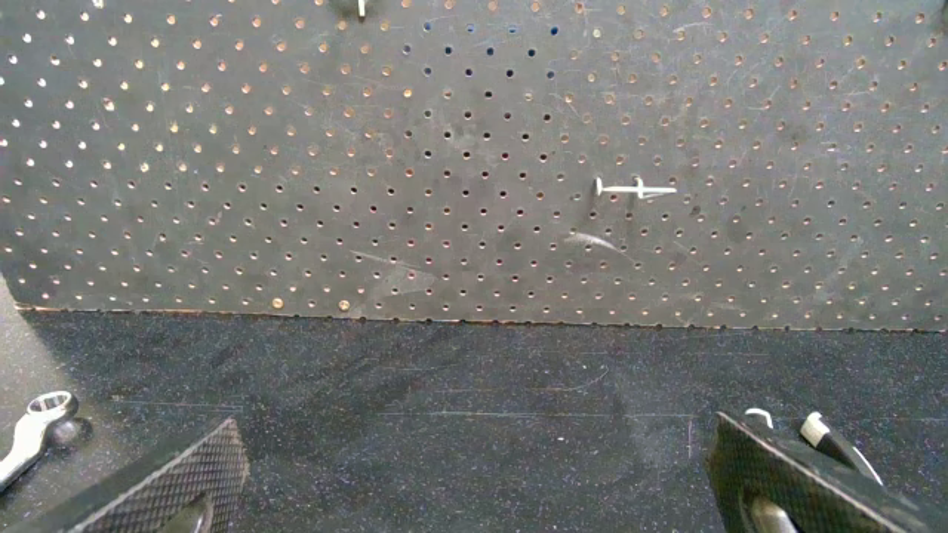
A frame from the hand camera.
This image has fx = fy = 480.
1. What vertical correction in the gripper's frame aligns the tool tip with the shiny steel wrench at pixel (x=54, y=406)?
Down 0.135 meters.
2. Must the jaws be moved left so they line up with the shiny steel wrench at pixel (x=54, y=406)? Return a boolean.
True
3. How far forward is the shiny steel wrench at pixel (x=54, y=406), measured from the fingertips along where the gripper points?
About 0.139 meters.
